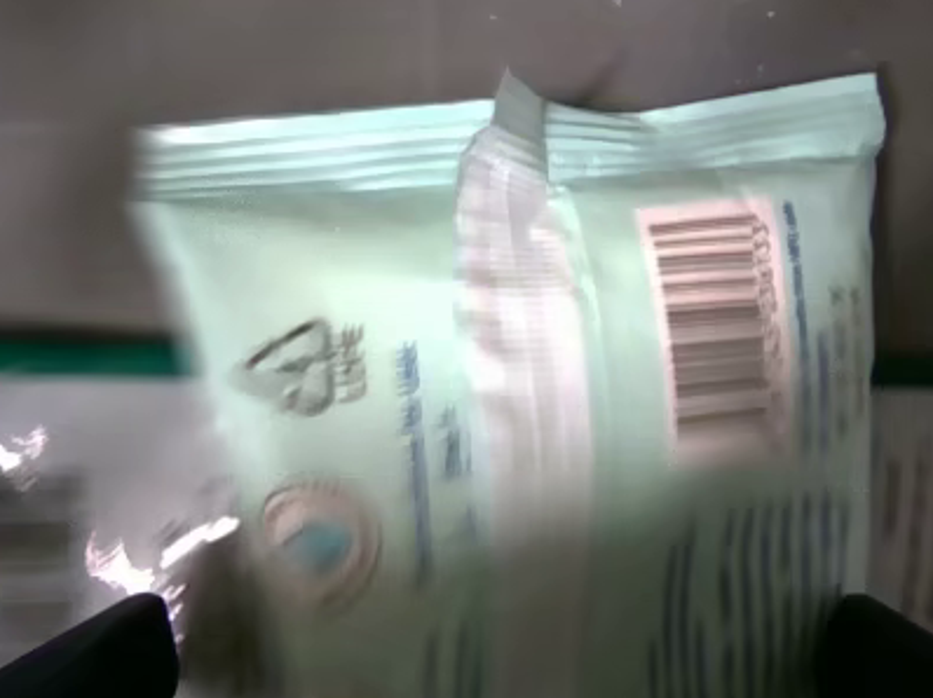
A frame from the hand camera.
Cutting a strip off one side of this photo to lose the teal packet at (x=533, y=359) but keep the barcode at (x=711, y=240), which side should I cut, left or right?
left

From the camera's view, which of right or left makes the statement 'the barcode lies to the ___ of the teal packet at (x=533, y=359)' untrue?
left

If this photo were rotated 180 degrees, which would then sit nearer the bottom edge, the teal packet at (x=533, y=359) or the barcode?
the barcode

